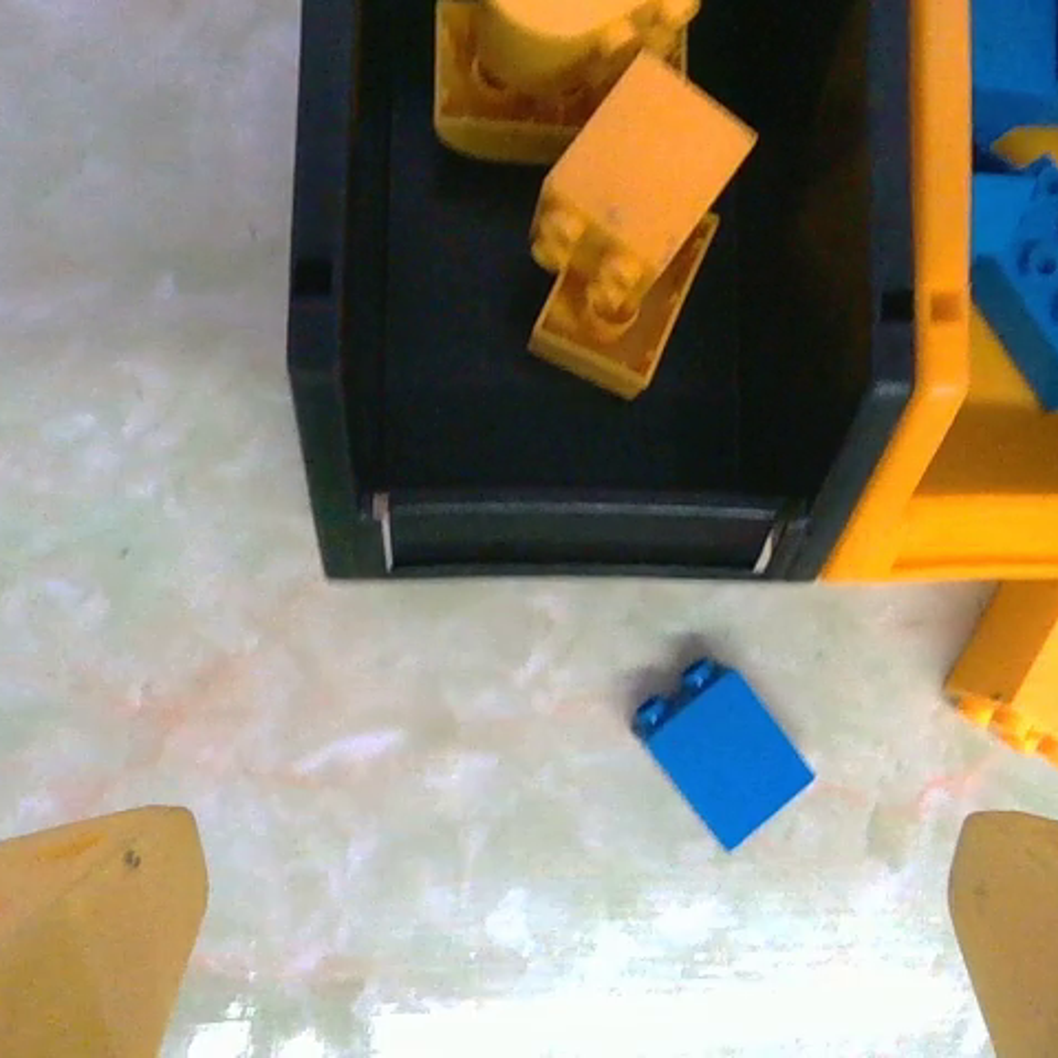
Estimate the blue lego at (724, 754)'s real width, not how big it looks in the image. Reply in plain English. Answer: Maybe 0.042 meters.
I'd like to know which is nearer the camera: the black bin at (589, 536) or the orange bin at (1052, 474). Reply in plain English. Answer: Looks like the black bin.
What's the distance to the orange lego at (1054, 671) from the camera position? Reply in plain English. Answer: Approximately 0.225 meters.
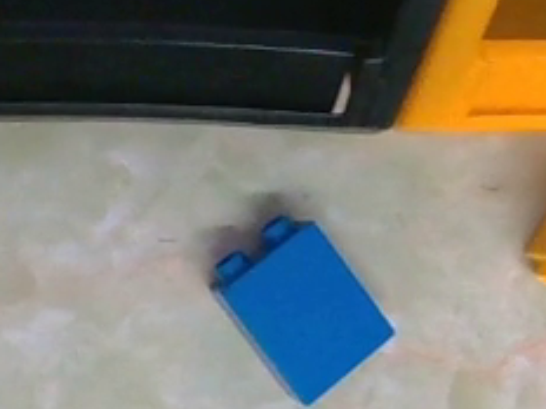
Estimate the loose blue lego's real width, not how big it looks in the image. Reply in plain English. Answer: Maybe 0.033 meters.
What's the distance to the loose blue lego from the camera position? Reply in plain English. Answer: Approximately 0.243 meters.
